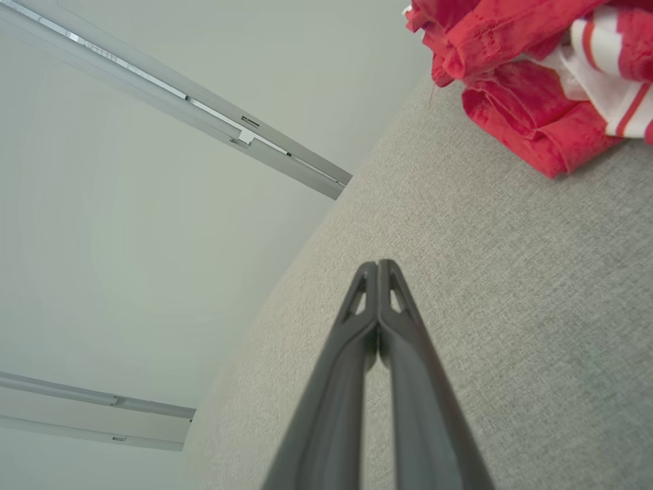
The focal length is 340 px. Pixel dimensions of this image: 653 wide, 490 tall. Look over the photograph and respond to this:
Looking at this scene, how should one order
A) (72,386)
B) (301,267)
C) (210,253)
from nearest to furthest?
(301,267) < (210,253) < (72,386)

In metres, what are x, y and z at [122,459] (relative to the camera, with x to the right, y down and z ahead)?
(-0.610, 0.643, 1.059)

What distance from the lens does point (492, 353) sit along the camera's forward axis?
14.8 cm

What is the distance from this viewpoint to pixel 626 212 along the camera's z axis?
4.67 inches

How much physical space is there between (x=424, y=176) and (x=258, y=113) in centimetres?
51.8

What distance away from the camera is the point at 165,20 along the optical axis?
0.57 metres

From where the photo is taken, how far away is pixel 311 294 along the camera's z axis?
1.141 ft

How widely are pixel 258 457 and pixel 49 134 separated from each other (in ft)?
2.28

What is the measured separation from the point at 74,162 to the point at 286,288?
549mm

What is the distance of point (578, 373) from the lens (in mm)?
115

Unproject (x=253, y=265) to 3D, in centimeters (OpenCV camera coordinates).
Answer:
(-18.3, 5.1, 88.8)

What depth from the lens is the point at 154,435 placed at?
1159 mm

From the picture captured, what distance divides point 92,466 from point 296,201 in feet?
3.19

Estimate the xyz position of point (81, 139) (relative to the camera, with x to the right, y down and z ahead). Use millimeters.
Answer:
(-458, -198, 674)

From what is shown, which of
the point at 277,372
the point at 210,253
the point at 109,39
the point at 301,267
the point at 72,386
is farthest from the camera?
the point at 72,386

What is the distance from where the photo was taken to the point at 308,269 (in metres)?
0.39

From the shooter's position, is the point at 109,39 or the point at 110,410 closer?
the point at 109,39

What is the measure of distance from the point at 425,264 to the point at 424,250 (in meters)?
0.01

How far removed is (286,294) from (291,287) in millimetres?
11

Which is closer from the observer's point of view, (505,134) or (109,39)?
(505,134)

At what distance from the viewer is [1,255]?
0.80 metres

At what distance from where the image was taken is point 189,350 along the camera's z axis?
1045 millimetres

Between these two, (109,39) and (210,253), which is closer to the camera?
(109,39)
